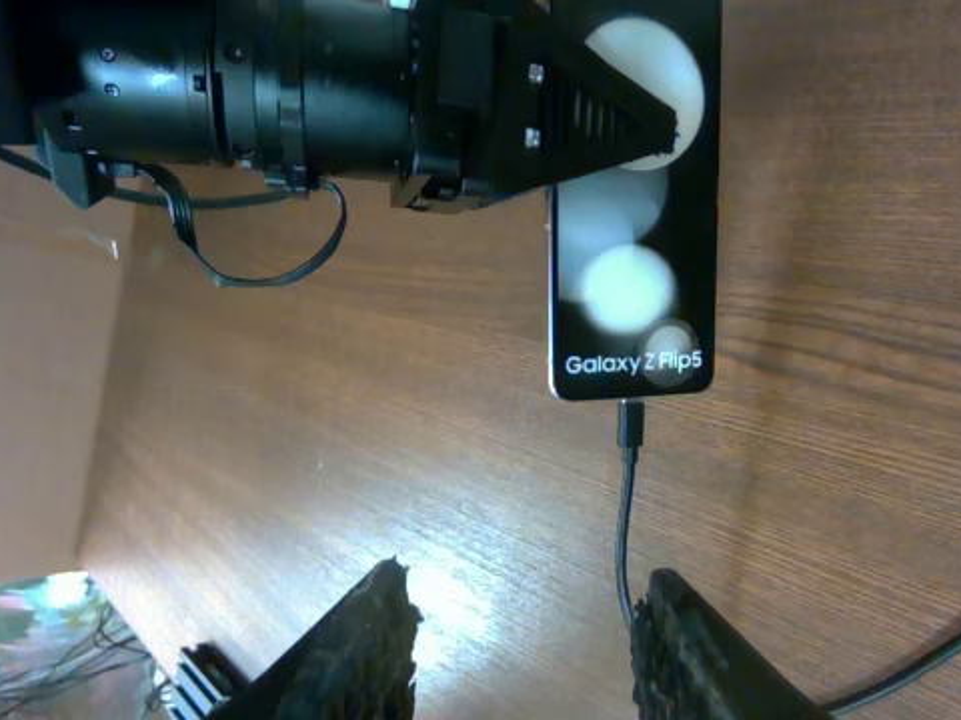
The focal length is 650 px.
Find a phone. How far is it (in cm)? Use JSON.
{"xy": [637, 211], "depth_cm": 25.6}
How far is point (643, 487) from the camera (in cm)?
30.7
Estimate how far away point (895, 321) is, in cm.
24.8
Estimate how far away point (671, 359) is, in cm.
26.5
